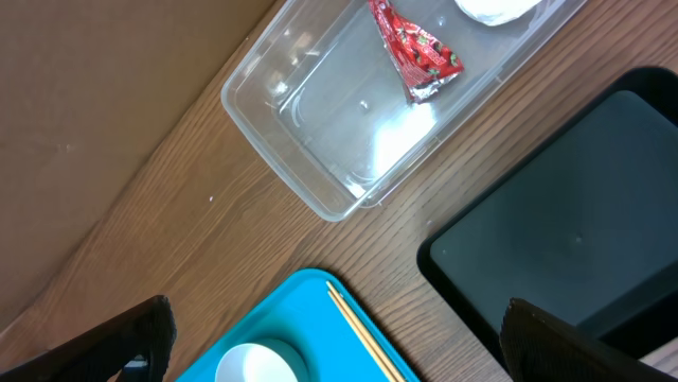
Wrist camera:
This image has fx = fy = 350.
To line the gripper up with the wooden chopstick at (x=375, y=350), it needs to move 1.8 inches right.
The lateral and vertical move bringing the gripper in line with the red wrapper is 3.7 inches right and 1.7 inches up.
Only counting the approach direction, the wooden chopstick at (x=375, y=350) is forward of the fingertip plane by 8.5 inches.
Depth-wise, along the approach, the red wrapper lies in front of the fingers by 12.3 inches.
